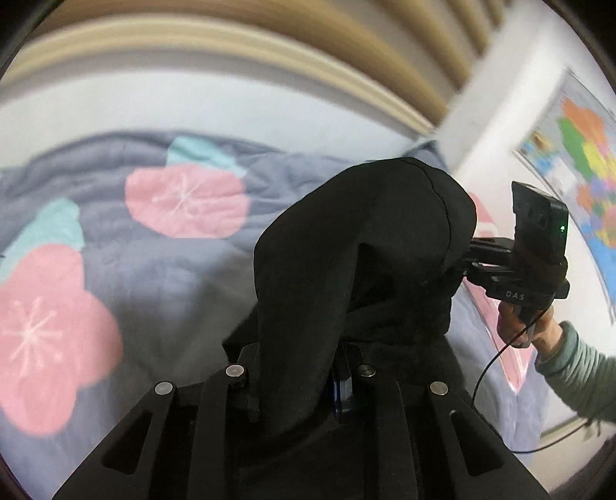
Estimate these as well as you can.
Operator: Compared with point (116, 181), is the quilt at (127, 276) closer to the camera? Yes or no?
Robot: Yes
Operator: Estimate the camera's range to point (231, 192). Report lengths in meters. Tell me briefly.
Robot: The camera sees point (231, 192) at a depth of 0.386 m.
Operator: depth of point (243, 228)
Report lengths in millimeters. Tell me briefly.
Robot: The distance from the camera to point (243, 228) is 359 mm.
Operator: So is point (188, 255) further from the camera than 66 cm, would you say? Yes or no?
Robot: No
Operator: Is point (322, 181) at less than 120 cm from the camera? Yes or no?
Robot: Yes
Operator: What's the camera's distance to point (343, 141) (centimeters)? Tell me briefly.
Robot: Measured from the camera, point (343, 141) is 64.7 cm away.
